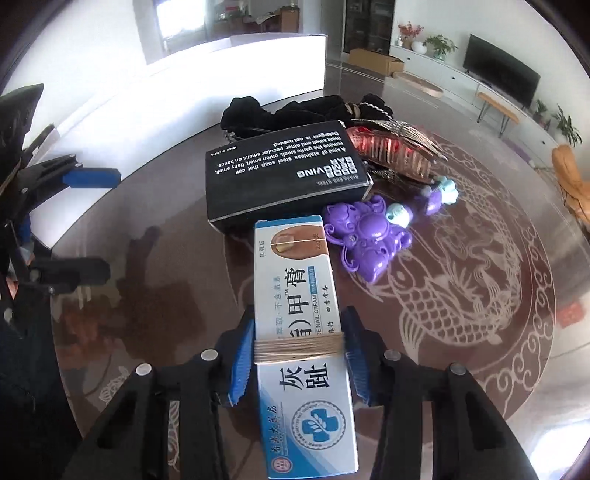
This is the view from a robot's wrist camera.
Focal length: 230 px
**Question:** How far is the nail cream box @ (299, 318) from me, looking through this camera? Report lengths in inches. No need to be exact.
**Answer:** 4 in

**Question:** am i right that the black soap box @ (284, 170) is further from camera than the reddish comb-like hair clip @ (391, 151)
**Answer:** no

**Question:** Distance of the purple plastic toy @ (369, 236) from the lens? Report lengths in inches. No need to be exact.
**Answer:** 5 in

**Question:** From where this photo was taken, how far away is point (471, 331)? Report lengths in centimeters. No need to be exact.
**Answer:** 12 cm

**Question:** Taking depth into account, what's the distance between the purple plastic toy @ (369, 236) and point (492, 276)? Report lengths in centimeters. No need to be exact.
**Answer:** 12 cm

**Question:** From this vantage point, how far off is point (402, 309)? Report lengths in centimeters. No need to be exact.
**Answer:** 13 cm

